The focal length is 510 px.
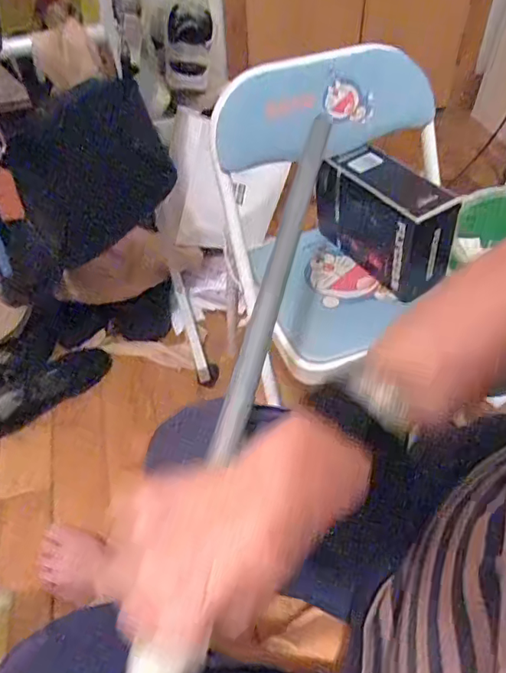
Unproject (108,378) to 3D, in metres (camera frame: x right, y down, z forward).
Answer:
(-0.271, 0.080, 0.964)

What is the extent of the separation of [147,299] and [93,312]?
10.4cm

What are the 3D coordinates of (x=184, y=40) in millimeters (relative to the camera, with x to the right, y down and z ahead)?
(-141, -607, 1052)

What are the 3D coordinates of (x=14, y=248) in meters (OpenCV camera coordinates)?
(-0.413, -0.152, 0.891)

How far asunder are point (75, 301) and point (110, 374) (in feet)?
0.504

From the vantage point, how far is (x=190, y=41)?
104.1 cm

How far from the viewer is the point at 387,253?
0.659 m

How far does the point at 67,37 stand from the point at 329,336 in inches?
19.85

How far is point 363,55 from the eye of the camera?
658 mm

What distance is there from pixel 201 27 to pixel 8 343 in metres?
0.720

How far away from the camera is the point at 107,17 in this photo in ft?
2.129

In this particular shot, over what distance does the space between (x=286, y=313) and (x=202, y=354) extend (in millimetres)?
266

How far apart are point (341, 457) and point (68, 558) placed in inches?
24.20

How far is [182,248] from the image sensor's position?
3.534ft

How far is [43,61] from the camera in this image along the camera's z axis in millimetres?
672

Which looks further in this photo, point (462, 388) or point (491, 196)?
point (491, 196)

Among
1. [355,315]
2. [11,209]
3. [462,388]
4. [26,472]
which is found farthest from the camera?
[26,472]

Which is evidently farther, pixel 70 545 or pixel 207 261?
pixel 207 261

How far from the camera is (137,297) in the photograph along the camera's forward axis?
3.267 ft

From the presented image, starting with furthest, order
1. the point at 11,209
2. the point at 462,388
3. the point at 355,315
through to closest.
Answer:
the point at 355,315
the point at 11,209
the point at 462,388

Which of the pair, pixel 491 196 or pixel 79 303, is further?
pixel 79 303

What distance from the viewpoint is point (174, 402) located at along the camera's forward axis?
925 mm

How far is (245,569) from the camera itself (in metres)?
0.254
